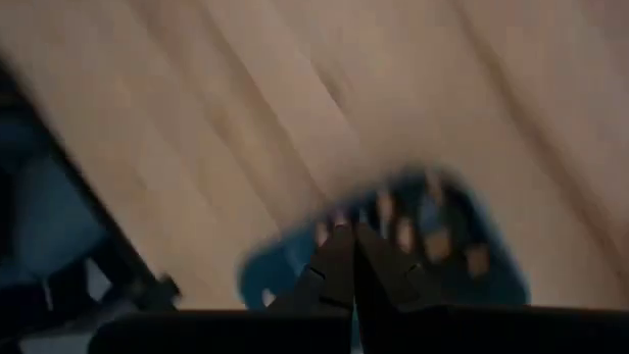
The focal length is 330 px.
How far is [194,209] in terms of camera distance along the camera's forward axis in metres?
0.299

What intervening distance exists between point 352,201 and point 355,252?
0.163 m

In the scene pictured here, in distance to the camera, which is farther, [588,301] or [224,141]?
[224,141]

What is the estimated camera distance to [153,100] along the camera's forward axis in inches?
11.45

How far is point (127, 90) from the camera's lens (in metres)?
0.299

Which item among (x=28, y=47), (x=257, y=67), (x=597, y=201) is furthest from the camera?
(x=28, y=47)

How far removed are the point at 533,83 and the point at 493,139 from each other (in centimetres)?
3.8

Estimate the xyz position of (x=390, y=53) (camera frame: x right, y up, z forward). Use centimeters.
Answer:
(5.0, 8.2, 22.0)

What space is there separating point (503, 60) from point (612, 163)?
0.086 m

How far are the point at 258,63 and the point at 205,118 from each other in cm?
6.6

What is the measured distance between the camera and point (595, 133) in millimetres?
191

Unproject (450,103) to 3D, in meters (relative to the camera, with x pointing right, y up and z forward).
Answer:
(0.087, 0.047, 0.214)

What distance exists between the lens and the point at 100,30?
0.971 ft

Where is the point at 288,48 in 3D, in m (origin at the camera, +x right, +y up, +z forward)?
(-0.019, 0.093, 0.242)

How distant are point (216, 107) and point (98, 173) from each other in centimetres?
15.9

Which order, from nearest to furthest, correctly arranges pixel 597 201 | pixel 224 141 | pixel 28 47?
1. pixel 597 201
2. pixel 224 141
3. pixel 28 47

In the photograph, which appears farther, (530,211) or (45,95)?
(45,95)

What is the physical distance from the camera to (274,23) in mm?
242

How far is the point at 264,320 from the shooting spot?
0.116 ft

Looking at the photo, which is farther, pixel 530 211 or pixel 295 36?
pixel 295 36

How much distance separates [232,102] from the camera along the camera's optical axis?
265 mm

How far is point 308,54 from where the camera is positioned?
23.8 centimetres

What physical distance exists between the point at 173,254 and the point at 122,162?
101mm
